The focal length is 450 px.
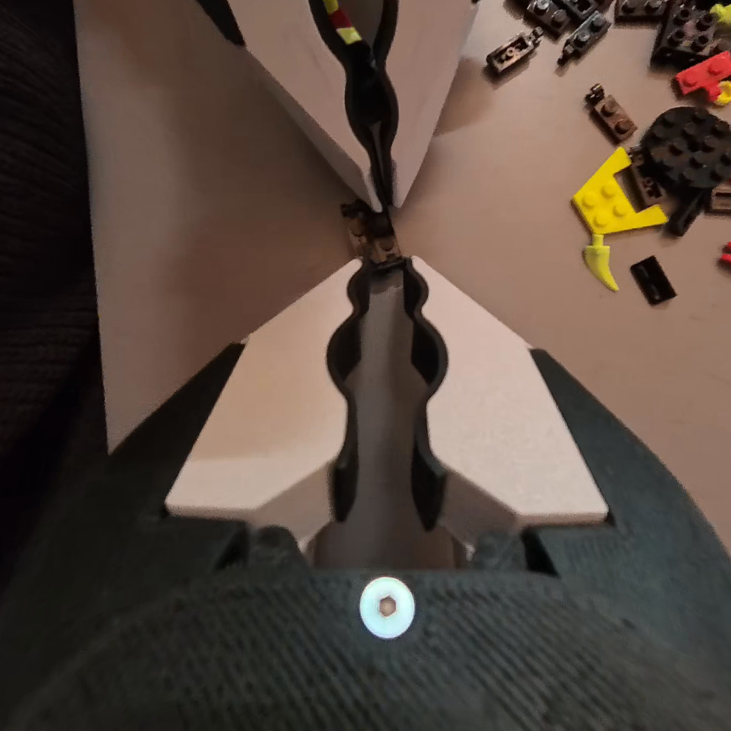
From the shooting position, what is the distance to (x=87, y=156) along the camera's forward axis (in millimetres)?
169

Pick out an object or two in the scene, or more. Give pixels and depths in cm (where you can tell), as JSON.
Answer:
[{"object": "black round plate", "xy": [692, 148], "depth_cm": 14.1}, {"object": "yellow wedge plate", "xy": [606, 199], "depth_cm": 14.7}, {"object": "assembly", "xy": [347, 27]}]

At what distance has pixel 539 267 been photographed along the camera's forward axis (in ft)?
0.508

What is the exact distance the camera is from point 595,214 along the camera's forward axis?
0.148 meters

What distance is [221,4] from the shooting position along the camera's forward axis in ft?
0.304

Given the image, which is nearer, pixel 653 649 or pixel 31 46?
pixel 653 649

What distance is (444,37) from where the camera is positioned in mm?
99

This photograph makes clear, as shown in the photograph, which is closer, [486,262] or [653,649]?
[653,649]

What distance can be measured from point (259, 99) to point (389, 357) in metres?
0.111

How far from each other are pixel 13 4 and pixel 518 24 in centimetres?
17.6

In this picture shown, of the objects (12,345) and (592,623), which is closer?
(592,623)

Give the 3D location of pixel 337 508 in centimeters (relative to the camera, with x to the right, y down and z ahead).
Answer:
(-0.4, 2.3, 8.1)

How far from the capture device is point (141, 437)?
7.9cm

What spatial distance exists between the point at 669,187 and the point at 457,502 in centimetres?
14.7

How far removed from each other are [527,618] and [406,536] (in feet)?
0.388

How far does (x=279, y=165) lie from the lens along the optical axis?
0.162m

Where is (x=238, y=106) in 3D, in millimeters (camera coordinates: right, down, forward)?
(-49, -101, 162)

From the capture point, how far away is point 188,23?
0.162 metres
